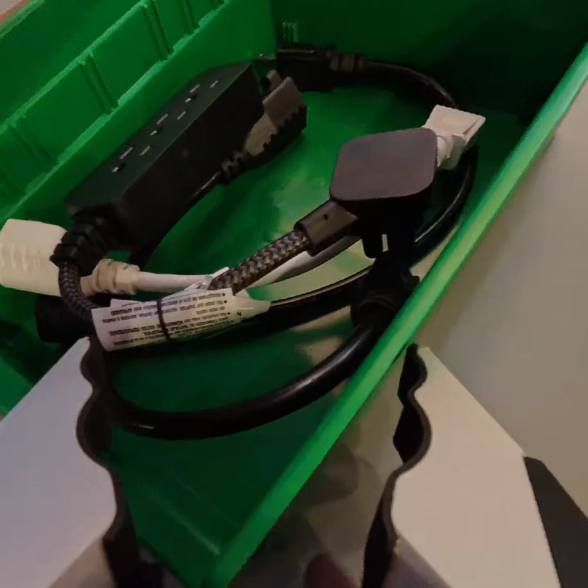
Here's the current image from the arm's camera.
- Which one is deeper in the image, the flat black plug at column 383, row 165 or the green bin at column 50, row 135? Reply in plain English.
- That would be the green bin.
- dist point column 372, row 109 to the black power strip at column 177, row 157? Reply in plain English.
- Close to 129 mm.
- Report the depth value at point column 367, row 442. Reply in plain English.
- Somewhere near 176 mm.
- Need depth of the black power strip at column 177, row 157 from the camera. Reply in plain English.
- Approximately 204 mm.
- From the viewpoint of this shot, is point column 142, row 86 under 140 mm away? (yes/no)
- No
- Between point column 522, row 383 and point column 333, row 436, which is nearer the lens? Reply in plain English.
- Point column 333, row 436, by the look of it.
- Give me the depth of point column 508, row 235. Reply in plain English.
- Estimated at 229 mm.
- Which has the lower depth value, point column 228, row 247 or point column 372, row 109? Reply in plain English.
- Pretty sure it's point column 228, row 247.
